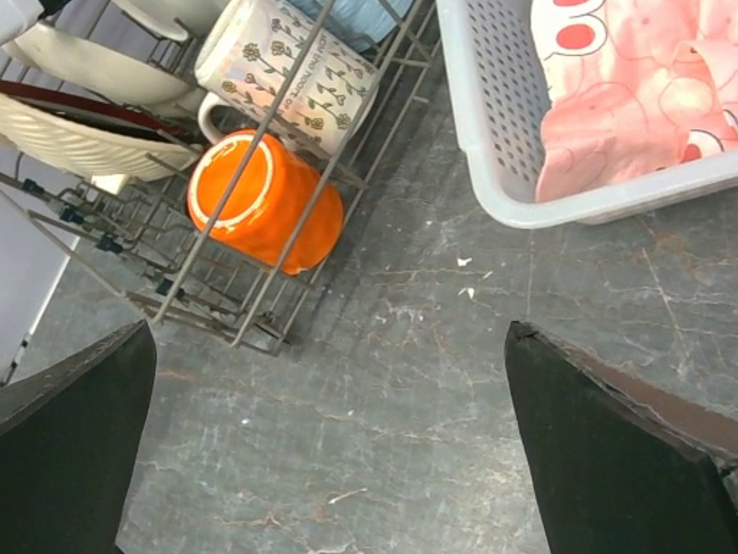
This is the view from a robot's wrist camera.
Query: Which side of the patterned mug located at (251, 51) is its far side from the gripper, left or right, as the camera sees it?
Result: left
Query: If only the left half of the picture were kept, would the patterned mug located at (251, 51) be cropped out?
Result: no
